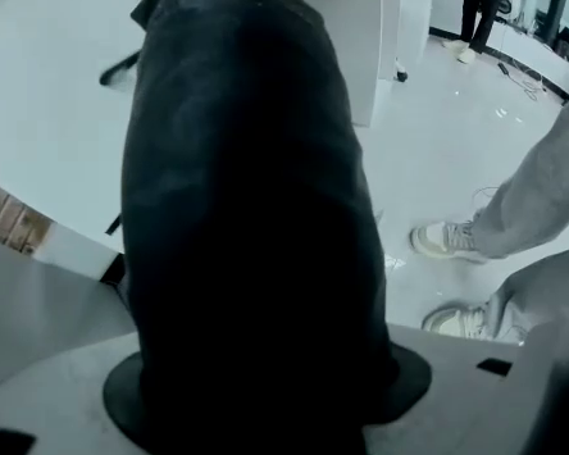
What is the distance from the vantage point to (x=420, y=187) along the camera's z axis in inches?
26.88

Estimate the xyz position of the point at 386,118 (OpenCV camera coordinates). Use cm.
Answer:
(47.9, -49.6, 77.9)

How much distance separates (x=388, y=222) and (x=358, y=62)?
0.59 metres

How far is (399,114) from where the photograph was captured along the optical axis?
2.586 ft

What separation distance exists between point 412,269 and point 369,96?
0.69 metres

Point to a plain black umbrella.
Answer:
(251, 215)

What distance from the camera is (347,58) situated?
55.6cm

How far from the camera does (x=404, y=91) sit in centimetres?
84.4

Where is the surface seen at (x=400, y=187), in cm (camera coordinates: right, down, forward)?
(44.0, -14.7, 67.7)

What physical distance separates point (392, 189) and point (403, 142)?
25.3cm

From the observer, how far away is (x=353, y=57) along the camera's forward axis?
544 millimetres

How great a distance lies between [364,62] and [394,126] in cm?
33.0

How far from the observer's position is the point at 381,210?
2.152 ft

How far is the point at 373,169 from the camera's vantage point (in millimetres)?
698

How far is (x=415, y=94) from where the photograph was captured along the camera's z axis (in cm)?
85.0
